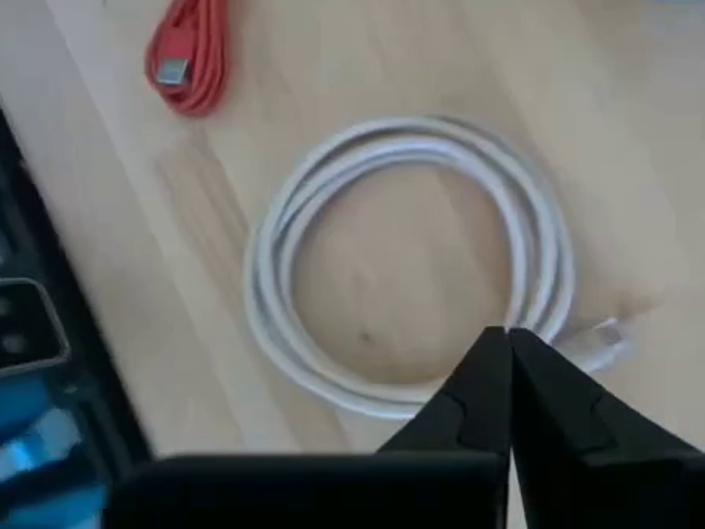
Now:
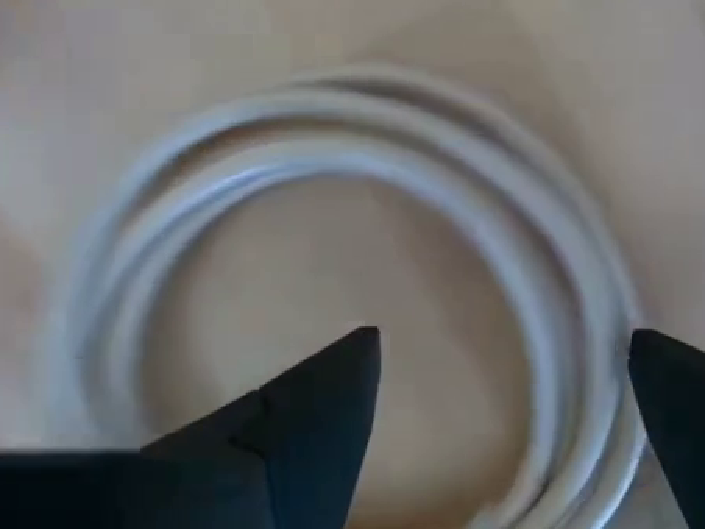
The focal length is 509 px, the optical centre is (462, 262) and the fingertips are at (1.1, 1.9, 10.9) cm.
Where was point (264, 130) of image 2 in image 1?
[392, 133]
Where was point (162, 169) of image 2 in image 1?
[335, 148]
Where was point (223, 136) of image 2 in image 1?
[370, 134]
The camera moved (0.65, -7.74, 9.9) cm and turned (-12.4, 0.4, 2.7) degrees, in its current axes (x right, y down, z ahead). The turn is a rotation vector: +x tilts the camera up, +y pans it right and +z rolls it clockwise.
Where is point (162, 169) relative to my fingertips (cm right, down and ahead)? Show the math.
In image 1: (335, 148)
Lens distortion: small
Without the rotation = (335, 148) rotated by (12.4, -0.4, -2.7) degrees = (313, 31)
Parallax in x = 313 - 162 = 151 px
Pixels from centre = 313 - 462 = -149 px
Depth = (focal length * move right - pixels from centre * move ahead) / parallax = (509 * 0.65 - (-149) * 9.9) / 151 = (330.85 - (-1475.1)) / 151 = 1805.95 / 151 = 12.0 cm
Right of the camera = (x - centre x) * depth / focal length = (162 - 462) * 12.0 / 509 = -7.1 cm
Down from the camera = (y - centre y) * depth / focal length = (169 - 262) * 12.0 / 509 = -2.2 cm
From the fingertips = (right, down, depth) - fingertips = (-7.1, -2.2, 12.0) - (1.1, 1.9, 10.9) = (-8.2, -4.1, 1.1) cm
Would the fingertips close on that exact spot? no
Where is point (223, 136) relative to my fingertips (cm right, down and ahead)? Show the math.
In image 1: (370, 134)
Lens distortion: small
Without the rotation = (370, 134) rotated by (12.4, -0.4, -2.7) degrees = (349, 13)
Parallax in x = 349 - 223 = 126 px
Pixels from centre = 349 - 462 = -113 px
Depth = (focal length * move right - pixels from centre * move ahead) / parallax = (509 * 0.65 - (-113) * 9.9) / 126 = (330.85 - (-1118.7)) / 126 = 1449.55 / 126 = 11.5 cm
Right of the camera = (x - centre x) * depth / focal length = (223 - 462) * 11.5 / 509 = -5.4 cm
Down from the camera = (y - centre y) * depth / focal length = (136 - 262) * 11.5 / 509 = -2.8 cm
From the fingertips = (right, down, depth) - fingertips = (-5.4, -2.8, 11.5) - (1.1, 1.9, 10.9) = (-6.5, -4.7, 0.6) cm
Would the fingertips close on that exact spot? no
